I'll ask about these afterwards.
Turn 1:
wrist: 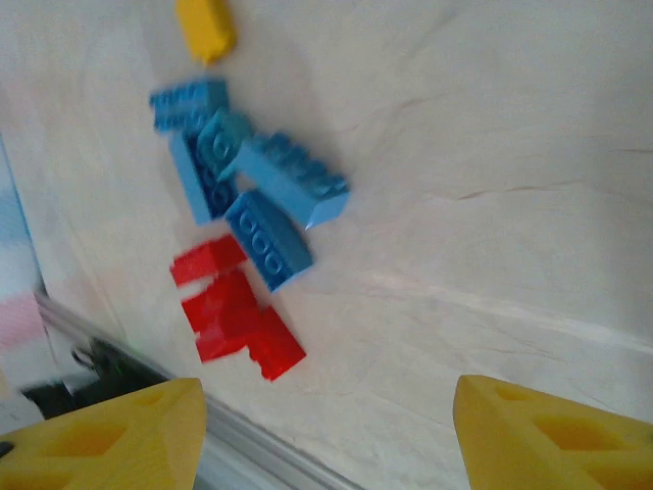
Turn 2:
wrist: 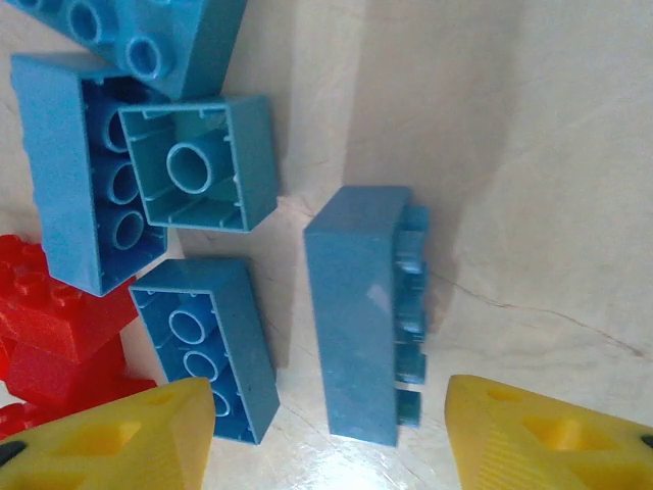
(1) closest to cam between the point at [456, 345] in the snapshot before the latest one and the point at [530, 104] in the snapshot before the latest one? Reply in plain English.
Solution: The point at [530, 104] in the snapshot before the latest one is nearer.
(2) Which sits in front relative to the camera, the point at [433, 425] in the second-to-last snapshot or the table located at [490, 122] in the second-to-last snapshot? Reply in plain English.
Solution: Should be the table located at [490, 122] in the second-to-last snapshot.
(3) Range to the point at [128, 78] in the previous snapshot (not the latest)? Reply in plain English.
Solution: Approximately 33.8cm.
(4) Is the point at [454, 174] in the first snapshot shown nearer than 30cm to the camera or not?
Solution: yes
